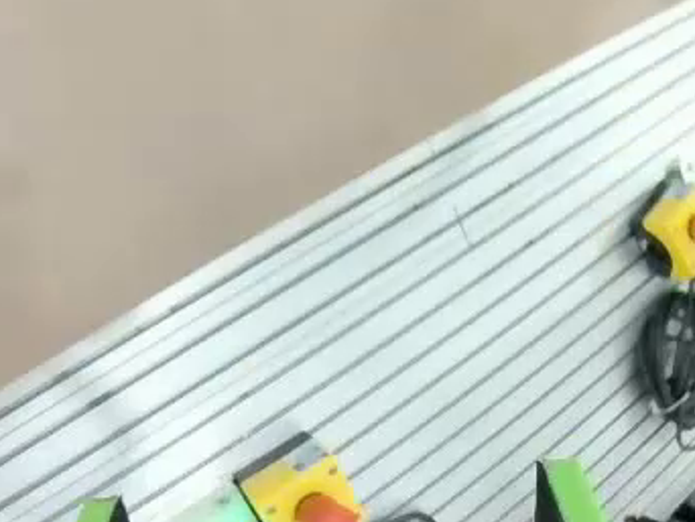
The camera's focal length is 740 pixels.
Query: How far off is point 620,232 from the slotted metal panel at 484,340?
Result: 0.21 m.
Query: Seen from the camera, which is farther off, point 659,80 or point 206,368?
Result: Point 659,80.
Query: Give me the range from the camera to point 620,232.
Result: 0.76 m.
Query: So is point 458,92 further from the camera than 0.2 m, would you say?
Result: Yep.
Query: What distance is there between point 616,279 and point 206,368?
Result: 0.45 m.
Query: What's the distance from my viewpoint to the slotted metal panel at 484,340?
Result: 0.69 m.
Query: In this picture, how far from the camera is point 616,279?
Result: 0.76 m.
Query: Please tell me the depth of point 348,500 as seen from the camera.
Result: 0.57 m.
